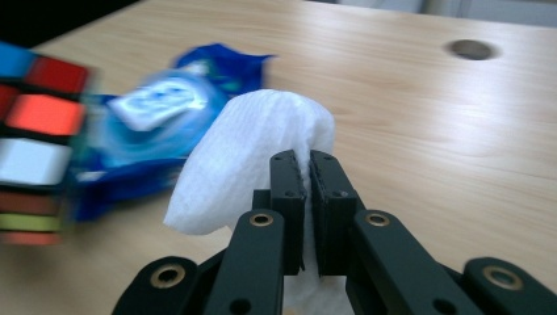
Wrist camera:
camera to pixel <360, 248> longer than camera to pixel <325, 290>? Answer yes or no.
no
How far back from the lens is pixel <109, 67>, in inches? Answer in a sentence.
Measured from the camera, pixel <109, 67> is 14.3in away.
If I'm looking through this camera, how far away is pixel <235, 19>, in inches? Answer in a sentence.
Pixel <235, 19> sits 17.1in from the camera.
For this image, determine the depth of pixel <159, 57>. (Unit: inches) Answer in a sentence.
Pixel <159, 57> lies at roughly 14.6in from the camera.
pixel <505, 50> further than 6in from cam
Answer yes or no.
yes
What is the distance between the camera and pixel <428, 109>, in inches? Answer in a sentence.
In camera coordinates, pixel <428, 109> has a depth of 10.0in.
